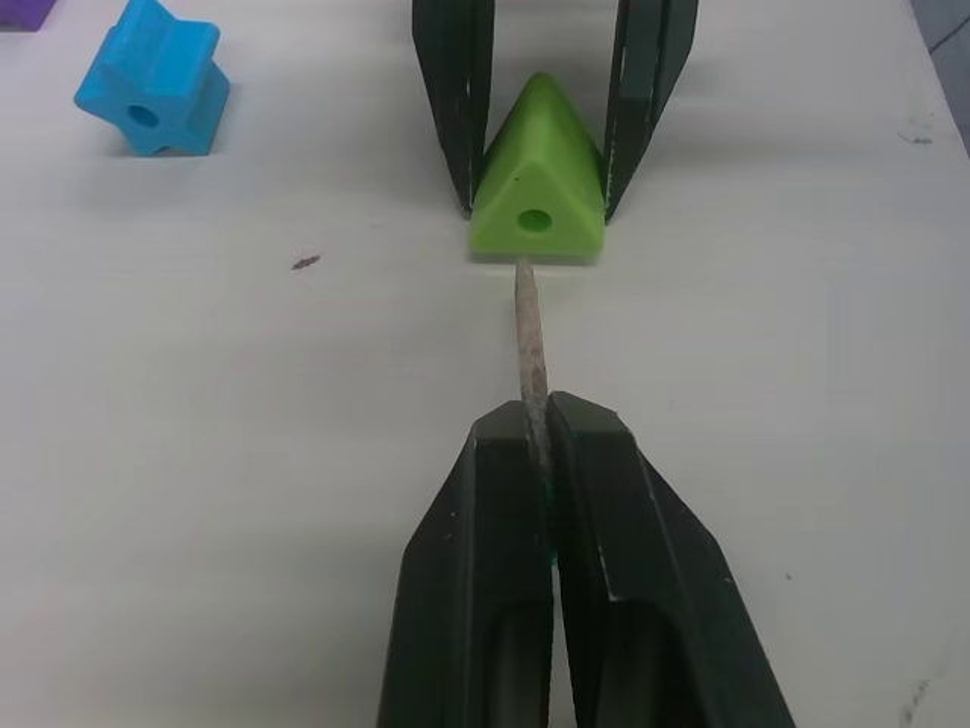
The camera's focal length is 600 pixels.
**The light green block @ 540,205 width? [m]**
I'd estimate 0.026 m.

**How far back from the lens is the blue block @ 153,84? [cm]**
It's 15.1 cm away.

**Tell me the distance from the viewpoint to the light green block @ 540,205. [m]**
0.129 m from the camera.

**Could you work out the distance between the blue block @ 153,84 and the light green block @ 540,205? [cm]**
10.6 cm or so.

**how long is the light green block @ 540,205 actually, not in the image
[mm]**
Looks like 42 mm.

